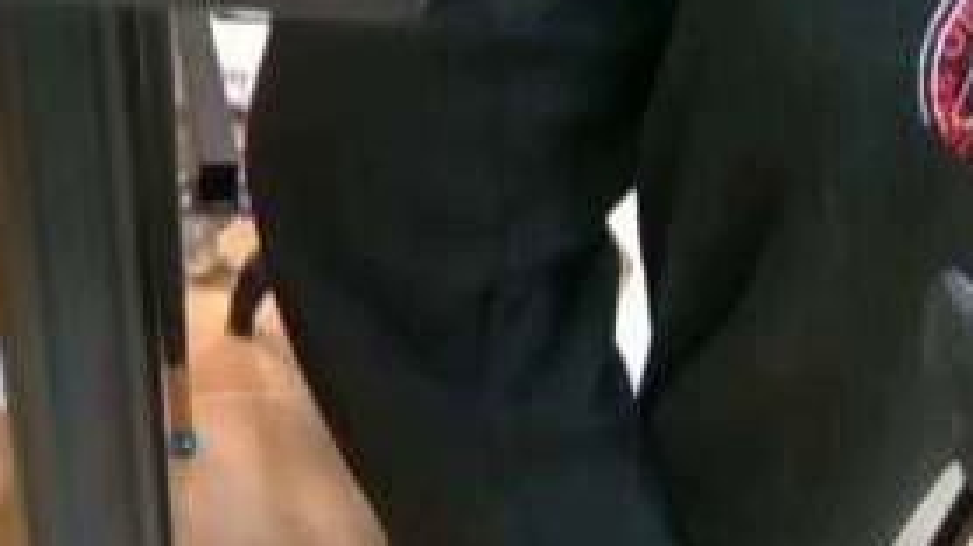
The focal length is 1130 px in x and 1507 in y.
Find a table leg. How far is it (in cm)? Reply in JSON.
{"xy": [50, 68], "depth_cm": 26.1}
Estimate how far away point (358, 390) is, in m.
0.564
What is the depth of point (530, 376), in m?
0.543
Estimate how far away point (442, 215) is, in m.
0.516
